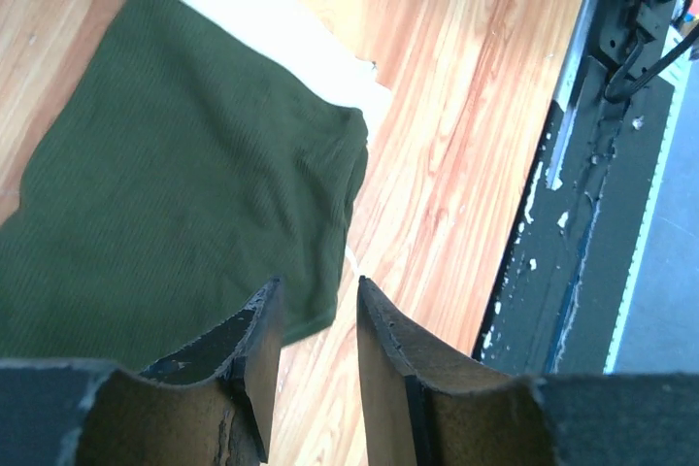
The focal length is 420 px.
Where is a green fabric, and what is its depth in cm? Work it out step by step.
Pixel: (194, 172)
Endpoints: (27, 167), (305, 336)
Apparent size = √((305 - 27)² + (336 - 167)²) = 325 px
Physical size ≈ 14.7 cm
Distance from the camera = focal length × physical size / apparent size = 420 × 14.7 / 325 = 19.0 cm
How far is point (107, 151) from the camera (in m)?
0.189
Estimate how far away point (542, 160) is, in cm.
29.8
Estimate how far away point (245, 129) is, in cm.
19.9
